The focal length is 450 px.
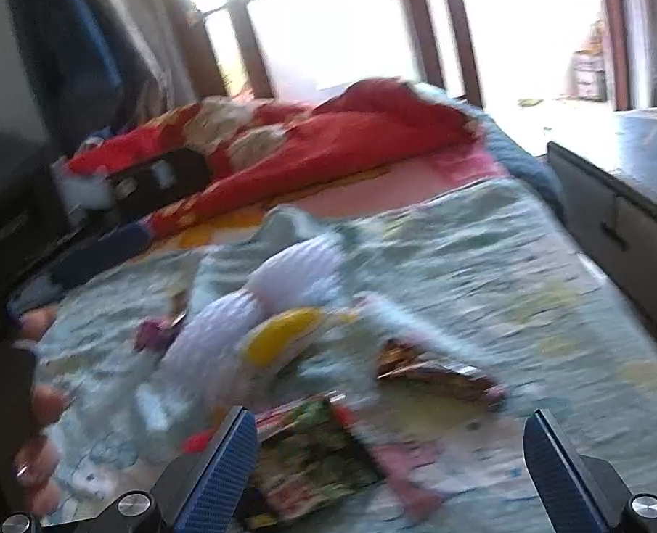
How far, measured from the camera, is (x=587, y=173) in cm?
80.4

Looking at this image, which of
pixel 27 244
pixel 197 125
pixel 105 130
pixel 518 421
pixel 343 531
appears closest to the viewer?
pixel 27 244

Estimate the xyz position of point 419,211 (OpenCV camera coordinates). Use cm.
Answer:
(8.4, -5.2, 40.7)

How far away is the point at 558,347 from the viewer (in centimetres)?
23.8

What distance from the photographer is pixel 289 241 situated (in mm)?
422

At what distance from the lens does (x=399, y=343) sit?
0.266m

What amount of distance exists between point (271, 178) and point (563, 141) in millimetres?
685

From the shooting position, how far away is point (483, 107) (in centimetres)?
166.1

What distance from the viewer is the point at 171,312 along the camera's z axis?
41.0 centimetres

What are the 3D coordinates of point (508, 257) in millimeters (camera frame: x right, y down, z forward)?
(140, -9, 328)

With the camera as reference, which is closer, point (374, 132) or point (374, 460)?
point (374, 460)

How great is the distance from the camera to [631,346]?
0.217 metres

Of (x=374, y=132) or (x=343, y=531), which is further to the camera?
(x=374, y=132)

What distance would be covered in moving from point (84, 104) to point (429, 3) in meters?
1.228

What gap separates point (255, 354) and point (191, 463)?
0.597 feet

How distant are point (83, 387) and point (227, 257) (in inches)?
7.66

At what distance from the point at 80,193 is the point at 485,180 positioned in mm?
397

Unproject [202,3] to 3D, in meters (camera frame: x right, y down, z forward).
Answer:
(-0.510, -0.999, 1.439)

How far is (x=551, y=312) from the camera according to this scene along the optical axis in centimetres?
26.3

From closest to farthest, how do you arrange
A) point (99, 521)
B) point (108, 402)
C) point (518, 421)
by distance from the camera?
point (99, 521) < point (518, 421) < point (108, 402)

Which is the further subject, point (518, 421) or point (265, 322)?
point (265, 322)

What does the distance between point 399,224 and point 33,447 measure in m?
0.340

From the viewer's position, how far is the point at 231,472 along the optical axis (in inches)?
3.82
